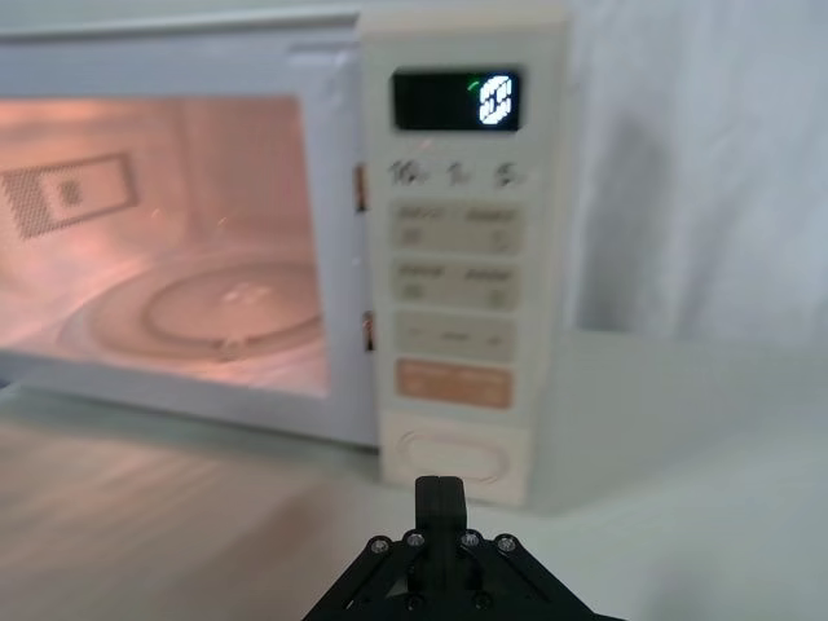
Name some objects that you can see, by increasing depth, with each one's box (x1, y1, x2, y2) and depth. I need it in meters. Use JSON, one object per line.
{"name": "white microwave oven", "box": [0, 5, 567, 501], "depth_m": 0.235}
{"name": "glass turntable plate", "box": [62, 256, 321, 362], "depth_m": 0.427}
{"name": "white curtain", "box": [567, 0, 828, 347], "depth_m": 0.505}

